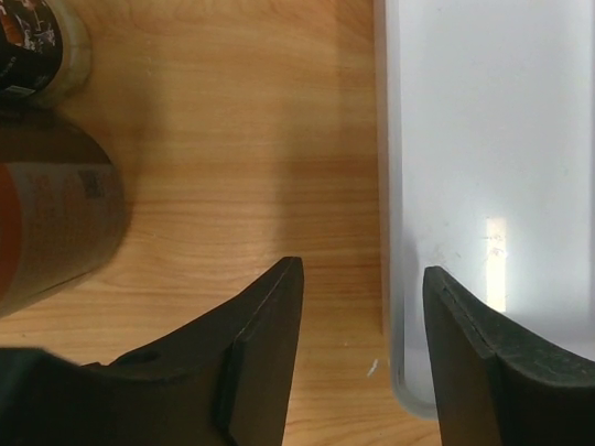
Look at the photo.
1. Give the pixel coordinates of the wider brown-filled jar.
(9, 231)
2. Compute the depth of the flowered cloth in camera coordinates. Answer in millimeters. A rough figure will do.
not in frame
